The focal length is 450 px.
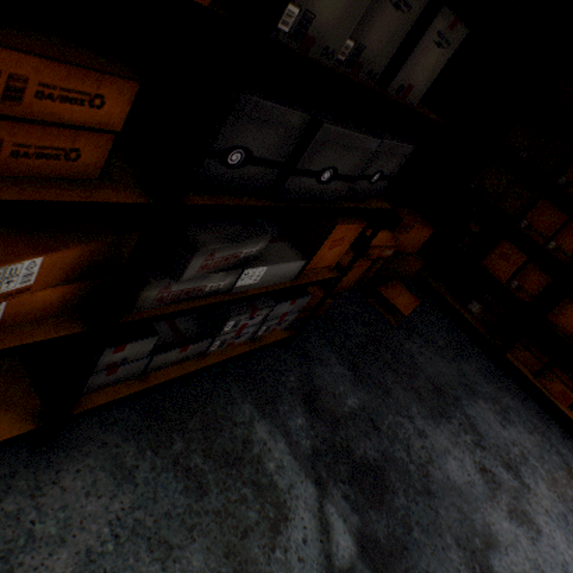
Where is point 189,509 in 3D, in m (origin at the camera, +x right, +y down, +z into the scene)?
(-0.31, 0.71, 1.60)

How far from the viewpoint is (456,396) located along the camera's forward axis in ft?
9.75

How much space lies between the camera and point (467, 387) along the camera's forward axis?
123 inches

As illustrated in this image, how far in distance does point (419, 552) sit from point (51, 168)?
1965 mm

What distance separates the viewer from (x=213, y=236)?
1.36 m

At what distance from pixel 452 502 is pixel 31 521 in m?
1.78

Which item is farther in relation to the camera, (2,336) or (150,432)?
(150,432)

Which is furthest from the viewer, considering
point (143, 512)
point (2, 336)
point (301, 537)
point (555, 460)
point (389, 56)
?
point (555, 460)

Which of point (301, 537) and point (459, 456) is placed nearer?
point (301, 537)

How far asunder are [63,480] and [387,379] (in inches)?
69.8

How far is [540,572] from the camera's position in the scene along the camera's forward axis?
222cm

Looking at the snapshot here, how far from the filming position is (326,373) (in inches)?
96.4

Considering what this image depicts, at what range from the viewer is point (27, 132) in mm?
765

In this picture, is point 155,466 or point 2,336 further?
point 155,466

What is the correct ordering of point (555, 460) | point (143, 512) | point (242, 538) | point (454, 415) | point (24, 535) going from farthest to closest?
point (555, 460), point (454, 415), point (242, 538), point (143, 512), point (24, 535)

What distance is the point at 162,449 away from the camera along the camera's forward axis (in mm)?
1692

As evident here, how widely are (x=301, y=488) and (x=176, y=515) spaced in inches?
20.3

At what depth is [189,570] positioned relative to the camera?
1472mm

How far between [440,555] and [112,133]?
6.75 ft

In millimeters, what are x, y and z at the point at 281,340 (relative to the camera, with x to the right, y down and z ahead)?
(-15, 248, 2278)

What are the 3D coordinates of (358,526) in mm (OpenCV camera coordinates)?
(293, 923, 1885)

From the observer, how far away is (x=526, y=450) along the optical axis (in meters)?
2.93

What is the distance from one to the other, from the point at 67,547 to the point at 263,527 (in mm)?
620
